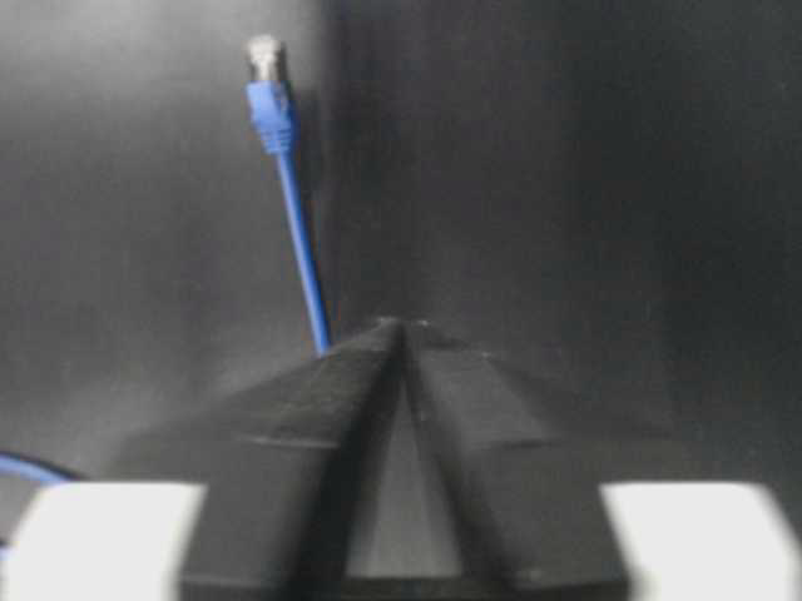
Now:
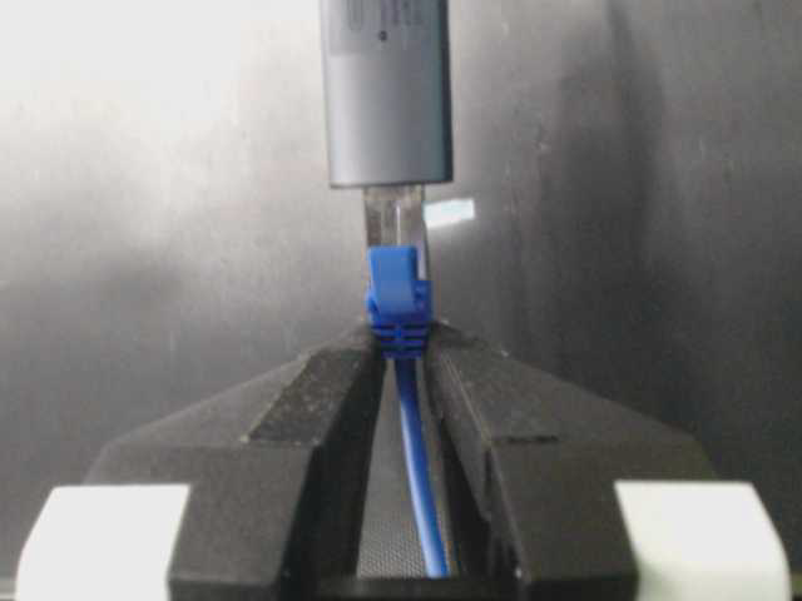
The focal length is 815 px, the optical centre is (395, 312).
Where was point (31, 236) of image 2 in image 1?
out of view
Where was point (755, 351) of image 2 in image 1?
[515, 47]
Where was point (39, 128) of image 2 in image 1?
out of view
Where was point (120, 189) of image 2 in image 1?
out of view
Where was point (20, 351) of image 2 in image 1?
out of view
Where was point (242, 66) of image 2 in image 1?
out of view
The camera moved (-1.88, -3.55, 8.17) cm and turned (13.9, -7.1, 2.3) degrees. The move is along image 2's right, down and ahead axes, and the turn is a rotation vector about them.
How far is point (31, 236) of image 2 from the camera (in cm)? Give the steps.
Match in image 1: out of view, so can't triangulate
Depth by eye ≈ 26.0 cm
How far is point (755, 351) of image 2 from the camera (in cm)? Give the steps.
Match in image 1: (515, 47)
Lens distortion: small
Without the rotation = (515, 47) rotated by (-13.9, 7.1, -2.3) degrees = (606, 243)
Disparity in x = 606 − 755 = -149 px
Pixels from centre = 606 − 395 = 211 px
Depth = (focal length × move right − pixels from centre × move ahead) ÷ disparity = (815 × (-1.88) − 211 × 8.17) ÷ (-149) = (-1532.2 − 1723.87) ÷ (-149) = -3256.07 ÷ (-149) = 21.9 cm
